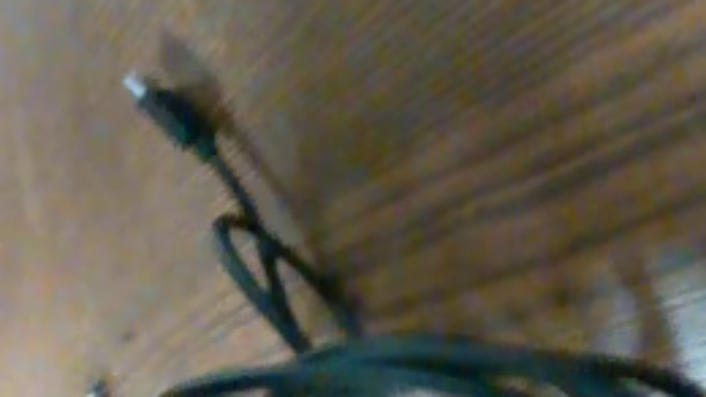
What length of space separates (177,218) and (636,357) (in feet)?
0.46

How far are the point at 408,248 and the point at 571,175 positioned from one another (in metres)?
0.05

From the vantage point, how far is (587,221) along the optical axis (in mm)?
146

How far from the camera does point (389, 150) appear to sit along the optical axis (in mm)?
178

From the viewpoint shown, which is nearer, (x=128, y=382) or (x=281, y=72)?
(x=281, y=72)

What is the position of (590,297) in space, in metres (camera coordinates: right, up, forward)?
(0.042, -0.018, 0.152)

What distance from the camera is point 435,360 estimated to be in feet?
0.48

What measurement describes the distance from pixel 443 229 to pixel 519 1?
0.05m

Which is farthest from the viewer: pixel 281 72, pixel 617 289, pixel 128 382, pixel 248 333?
pixel 128 382

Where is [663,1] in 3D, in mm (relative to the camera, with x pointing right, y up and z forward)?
(45, 29, 123)

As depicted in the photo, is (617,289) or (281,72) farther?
(281,72)

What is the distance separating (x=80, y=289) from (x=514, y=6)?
22.0cm

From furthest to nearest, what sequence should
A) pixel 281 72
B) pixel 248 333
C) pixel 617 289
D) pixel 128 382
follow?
pixel 128 382 > pixel 248 333 > pixel 281 72 > pixel 617 289

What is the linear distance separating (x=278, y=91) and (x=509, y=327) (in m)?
0.07

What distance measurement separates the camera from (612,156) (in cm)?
13.8

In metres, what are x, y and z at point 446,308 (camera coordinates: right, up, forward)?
(0.020, -0.023, 0.182)

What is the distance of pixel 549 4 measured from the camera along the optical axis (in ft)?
0.45

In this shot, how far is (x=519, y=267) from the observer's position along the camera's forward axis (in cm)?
16.2

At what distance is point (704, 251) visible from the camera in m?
0.13

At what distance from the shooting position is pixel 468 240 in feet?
0.56

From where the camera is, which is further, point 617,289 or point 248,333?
point 248,333

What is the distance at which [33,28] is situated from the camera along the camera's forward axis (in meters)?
0.27

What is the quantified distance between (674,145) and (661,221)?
0.01 meters
